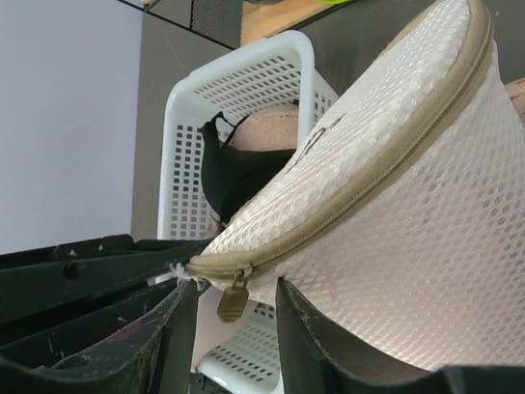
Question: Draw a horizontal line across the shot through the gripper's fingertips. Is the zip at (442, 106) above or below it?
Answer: above

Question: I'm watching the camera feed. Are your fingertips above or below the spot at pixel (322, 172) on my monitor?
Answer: below

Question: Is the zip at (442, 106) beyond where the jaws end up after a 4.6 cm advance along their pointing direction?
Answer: nope

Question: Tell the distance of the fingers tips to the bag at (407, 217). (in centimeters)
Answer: 7.0 cm

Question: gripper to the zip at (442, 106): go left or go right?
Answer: right

